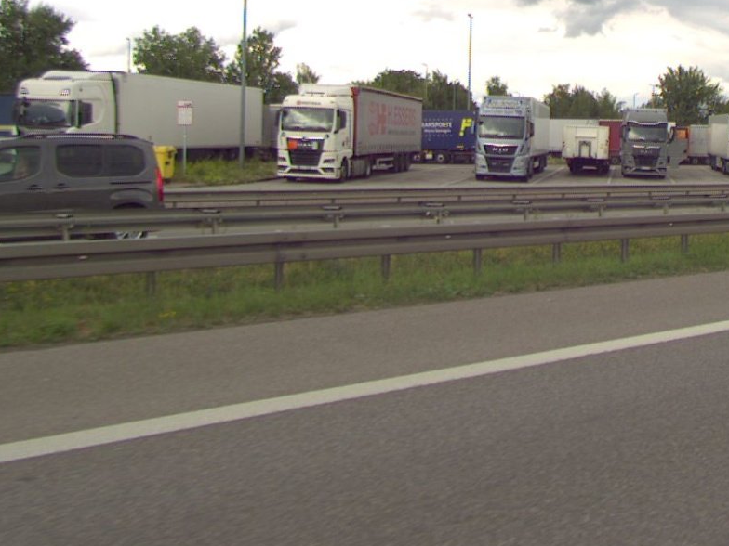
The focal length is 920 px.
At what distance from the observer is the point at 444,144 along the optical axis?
69.2 meters

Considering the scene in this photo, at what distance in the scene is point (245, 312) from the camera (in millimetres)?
8955

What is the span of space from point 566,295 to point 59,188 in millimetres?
8715

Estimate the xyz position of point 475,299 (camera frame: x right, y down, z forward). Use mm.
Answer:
(1180, 270, 9740)

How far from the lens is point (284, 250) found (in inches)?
376

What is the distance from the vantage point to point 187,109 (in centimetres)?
3623

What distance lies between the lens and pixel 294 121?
124 ft

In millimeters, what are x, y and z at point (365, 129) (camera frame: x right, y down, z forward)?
(110, -6145, 41031)

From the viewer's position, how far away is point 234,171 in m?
37.7

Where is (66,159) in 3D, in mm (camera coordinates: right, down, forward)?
(-4600, -1758, 15232)

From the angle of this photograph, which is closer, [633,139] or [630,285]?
[630,285]

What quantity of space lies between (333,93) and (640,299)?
3130 cm

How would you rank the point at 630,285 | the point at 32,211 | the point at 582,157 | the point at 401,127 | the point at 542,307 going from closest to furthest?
the point at 542,307, the point at 630,285, the point at 32,211, the point at 401,127, the point at 582,157

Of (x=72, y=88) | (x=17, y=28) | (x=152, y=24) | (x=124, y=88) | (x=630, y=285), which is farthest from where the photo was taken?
(x=152, y=24)

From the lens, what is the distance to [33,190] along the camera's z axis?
1495 centimetres

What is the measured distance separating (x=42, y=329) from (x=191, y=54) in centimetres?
7468

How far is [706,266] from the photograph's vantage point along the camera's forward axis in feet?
40.6

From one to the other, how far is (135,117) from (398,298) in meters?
29.3

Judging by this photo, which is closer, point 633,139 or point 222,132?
point 222,132

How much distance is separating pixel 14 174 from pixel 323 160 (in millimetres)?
23114

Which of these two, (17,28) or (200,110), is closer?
(200,110)

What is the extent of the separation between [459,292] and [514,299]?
0.66m

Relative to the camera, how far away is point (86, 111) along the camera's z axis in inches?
1328
